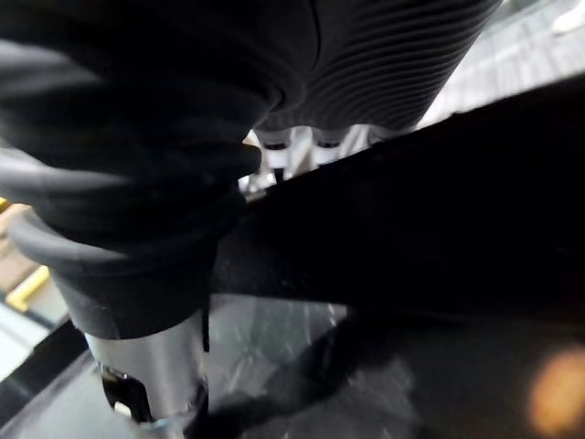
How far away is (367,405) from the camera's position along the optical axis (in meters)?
0.09

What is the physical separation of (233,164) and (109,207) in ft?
0.09

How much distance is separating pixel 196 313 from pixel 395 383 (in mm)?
71

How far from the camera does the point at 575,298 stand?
80 millimetres

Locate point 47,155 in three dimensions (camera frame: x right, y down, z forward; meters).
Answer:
(-0.042, -0.013, 0.048)

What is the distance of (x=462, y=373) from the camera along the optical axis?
3.49 inches

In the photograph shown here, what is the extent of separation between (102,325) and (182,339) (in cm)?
2.1

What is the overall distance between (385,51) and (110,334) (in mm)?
95

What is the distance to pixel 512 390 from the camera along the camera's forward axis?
3.02 inches

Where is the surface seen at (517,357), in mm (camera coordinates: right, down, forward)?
(70, 38, 82)

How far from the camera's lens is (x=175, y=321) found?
7.6 cm

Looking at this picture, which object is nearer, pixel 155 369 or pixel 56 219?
pixel 56 219

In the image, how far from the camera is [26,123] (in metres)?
0.04

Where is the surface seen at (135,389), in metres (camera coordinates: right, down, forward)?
(-0.043, 0.046, 0.080)

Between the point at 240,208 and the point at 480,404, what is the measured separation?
0.293 feet

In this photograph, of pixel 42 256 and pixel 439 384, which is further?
pixel 439 384

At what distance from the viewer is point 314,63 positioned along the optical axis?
0.207 ft

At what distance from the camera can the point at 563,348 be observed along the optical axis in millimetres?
73

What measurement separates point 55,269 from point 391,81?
0.308 ft

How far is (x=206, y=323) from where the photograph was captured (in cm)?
9.0
